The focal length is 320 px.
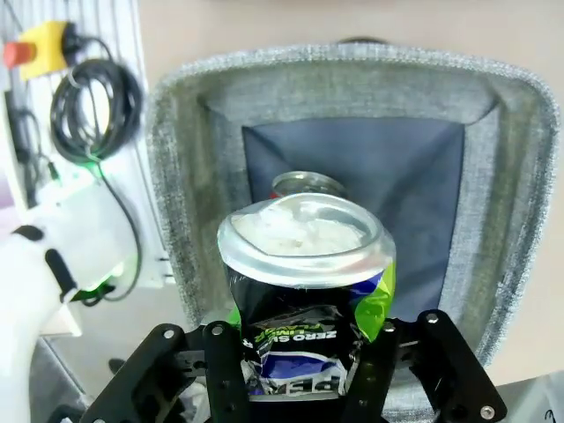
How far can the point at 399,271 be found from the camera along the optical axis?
0.258 m

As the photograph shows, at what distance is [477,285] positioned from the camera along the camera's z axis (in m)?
0.238

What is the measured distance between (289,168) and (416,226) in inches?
4.31

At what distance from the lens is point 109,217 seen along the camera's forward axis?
408 millimetres

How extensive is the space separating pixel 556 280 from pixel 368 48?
305mm

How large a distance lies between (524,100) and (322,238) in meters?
0.147

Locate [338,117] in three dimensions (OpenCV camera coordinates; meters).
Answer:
(0.039, -0.071, 0.216)

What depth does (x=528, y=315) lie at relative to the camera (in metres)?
0.264

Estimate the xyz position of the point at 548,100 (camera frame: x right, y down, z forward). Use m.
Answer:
(0.133, -0.059, 0.113)

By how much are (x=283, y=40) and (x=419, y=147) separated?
0.123m

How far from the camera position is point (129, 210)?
446 mm

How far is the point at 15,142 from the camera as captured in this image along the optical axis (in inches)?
16.70

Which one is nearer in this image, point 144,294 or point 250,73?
point 250,73

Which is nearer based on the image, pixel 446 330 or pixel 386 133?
pixel 446 330

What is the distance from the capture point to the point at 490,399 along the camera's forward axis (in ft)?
0.214

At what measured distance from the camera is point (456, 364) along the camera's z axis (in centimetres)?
8.1

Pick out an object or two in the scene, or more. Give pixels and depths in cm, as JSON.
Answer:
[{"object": "blue can", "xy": [304, 300], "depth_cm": 10.7}]

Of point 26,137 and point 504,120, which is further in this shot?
point 26,137
